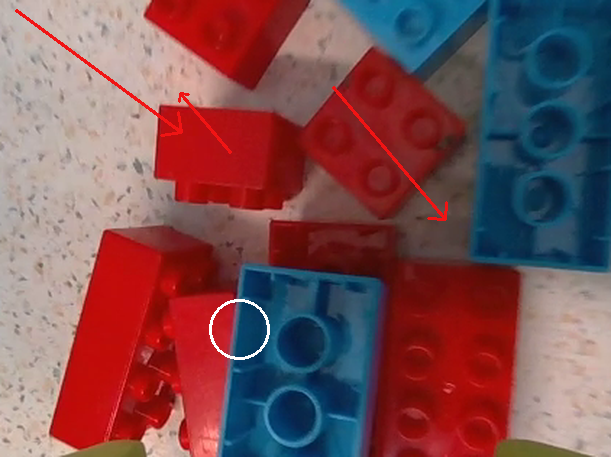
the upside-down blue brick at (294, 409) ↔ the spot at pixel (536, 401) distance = 7.3cm.
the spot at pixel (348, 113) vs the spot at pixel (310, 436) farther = The spot at pixel (348, 113).
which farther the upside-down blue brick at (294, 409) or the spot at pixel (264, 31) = The spot at pixel (264, 31).
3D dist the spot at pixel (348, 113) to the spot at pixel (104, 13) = 9.3cm.
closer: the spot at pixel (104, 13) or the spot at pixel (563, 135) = The spot at pixel (563, 135).
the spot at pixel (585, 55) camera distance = 12.7cm.
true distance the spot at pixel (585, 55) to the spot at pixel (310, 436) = 10.4cm.
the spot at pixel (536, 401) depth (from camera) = 15.4cm.
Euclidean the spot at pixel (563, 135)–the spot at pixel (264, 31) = 8.1cm.
